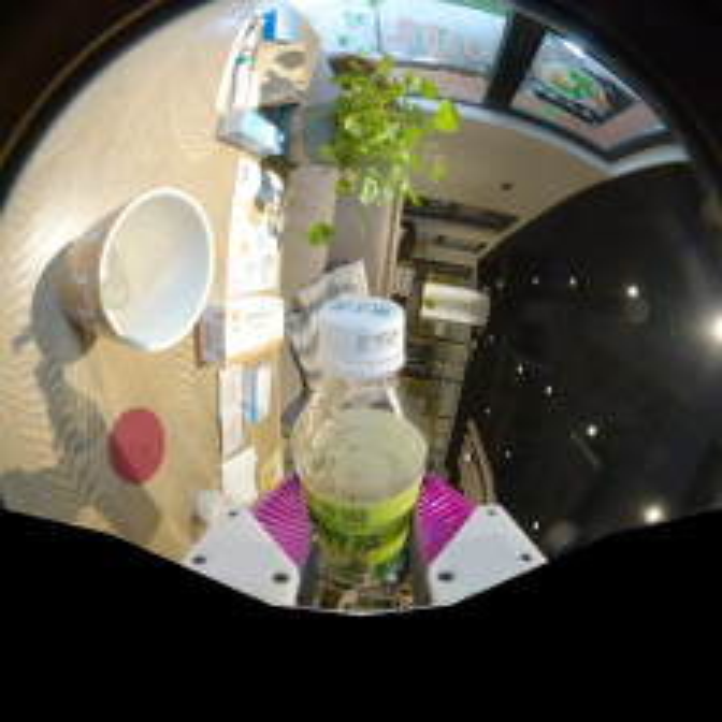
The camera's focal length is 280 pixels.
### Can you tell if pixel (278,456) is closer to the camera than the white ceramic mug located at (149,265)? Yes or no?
No

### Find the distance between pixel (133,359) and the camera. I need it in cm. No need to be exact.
21 cm

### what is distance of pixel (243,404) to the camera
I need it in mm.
451 mm

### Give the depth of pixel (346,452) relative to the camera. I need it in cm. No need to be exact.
9 cm

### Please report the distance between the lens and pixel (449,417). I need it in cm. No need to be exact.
640 cm

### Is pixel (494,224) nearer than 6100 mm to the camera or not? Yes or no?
Yes

